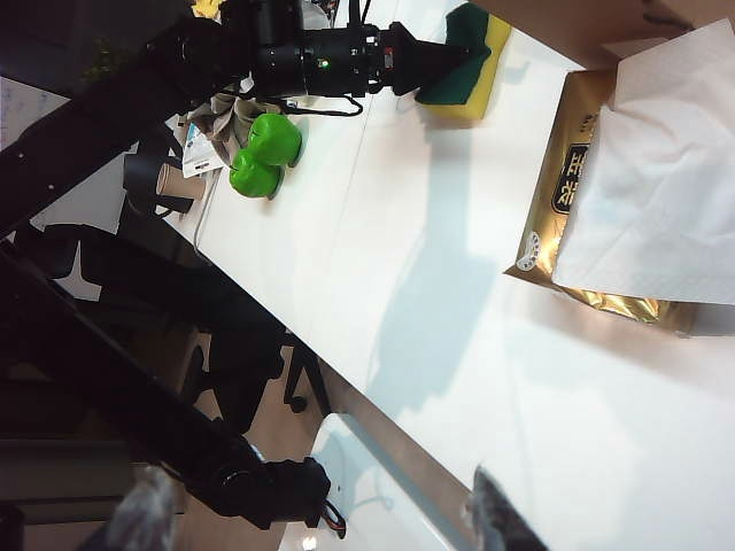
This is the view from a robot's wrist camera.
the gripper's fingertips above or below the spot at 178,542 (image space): above
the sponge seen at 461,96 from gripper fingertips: 43.0 centimeters
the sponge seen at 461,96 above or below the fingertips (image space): above
